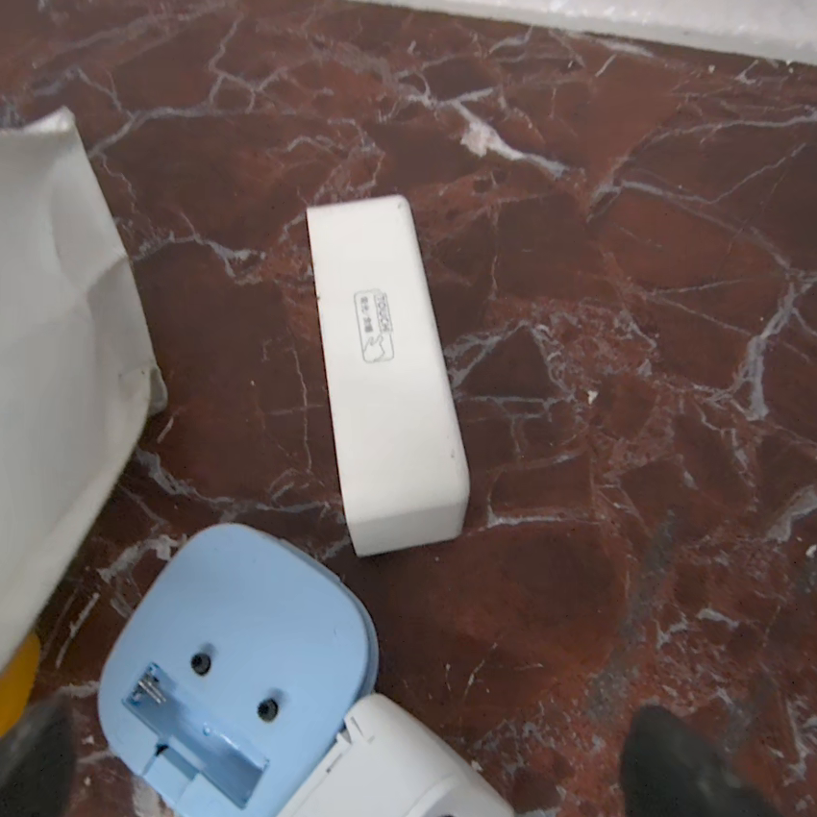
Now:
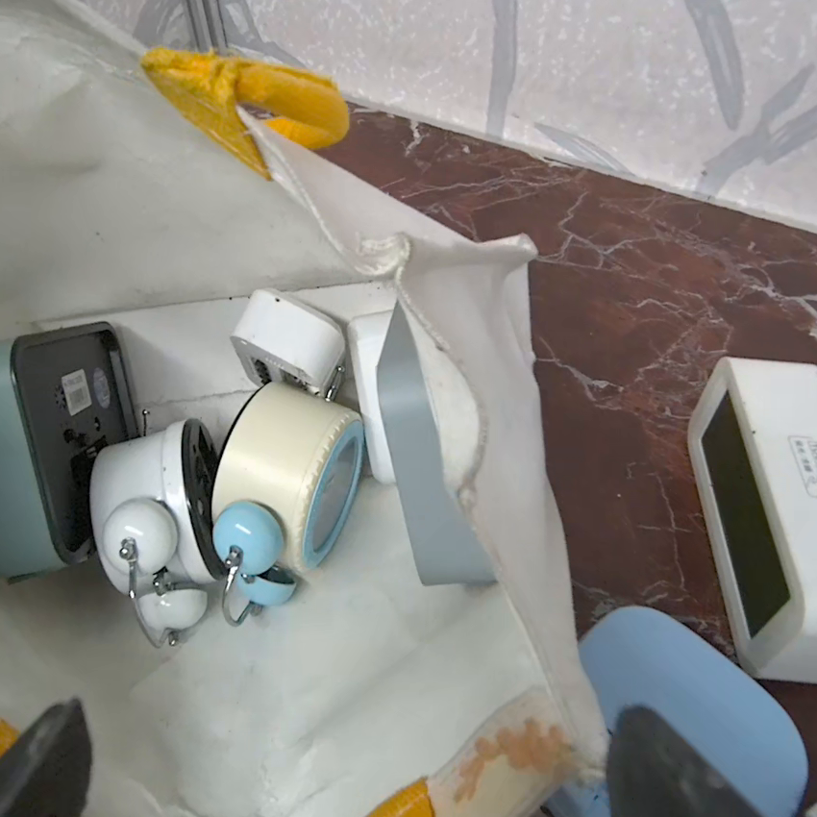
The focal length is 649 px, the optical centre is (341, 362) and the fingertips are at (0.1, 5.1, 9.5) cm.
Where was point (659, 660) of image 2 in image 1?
[234, 576]
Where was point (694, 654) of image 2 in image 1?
[268, 561]
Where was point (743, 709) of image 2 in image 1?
[313, 608]
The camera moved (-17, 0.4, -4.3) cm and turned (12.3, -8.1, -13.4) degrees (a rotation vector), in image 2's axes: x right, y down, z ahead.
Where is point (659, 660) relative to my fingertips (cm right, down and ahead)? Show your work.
Match in image 1: (234, 576)
Lens distortion: small
Corrected for the turn = (234, 576) rotated by (-12.3, 8.1, 13.4) degrees = (253, 714)
Shift in x = 253 - 659 = -406 px
Pixels from centre = 253 - 341 = -88 px
Depth = (focal length × move right - pixels from centre × move ahead) / shift = (649 × (-17) - (-88) × (-4.3)) / (-406) = (-11033 - 378.4) / (-406) = -11411.4 / (-406) = 28.1 cm
Right of the camera ≈ 13.8 cm
Down from the camera ≈ 12.1 cm
From the fingertips = (right, down, depth) - fingertips = (13.8, 12.1, 28.1) - (0.1, 5.1, 9.5) = (13.7, 7.0, 18.6) cm
If I closed now, would that point be between the fingertips? no
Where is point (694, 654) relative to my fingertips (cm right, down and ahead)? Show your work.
Match in image 1: (268, 561)
Lens distortion: small
Corrected for the turn = (268, 561) rotated by (-12.3, 8.1, 13.4) degrees = (292, 708)
Shift in x = 292 - 694 = -402 px
Pixels from centre = 292 - 341 = -49 px
Depth = (focal length × move right - pixels from centre × move ahead) / shift = (649 × (-17) - (-49) × (-4.3)) / (-402) = (-11033 - 210.7) / (-402) = -11243.7 / (-402) = 28.0 cm
Right of the camera ≈ 15.3 cm
Down from the camera ≈ 11.7 cm
From the fingertips = (right, down, depth) - fingertips = (15.3, 11.7, 28.0) - (0.1, 5.1, 9.5) = (15.2, 6.6, 18.5) cm
If I closed now, would that point be between the fingertips? no
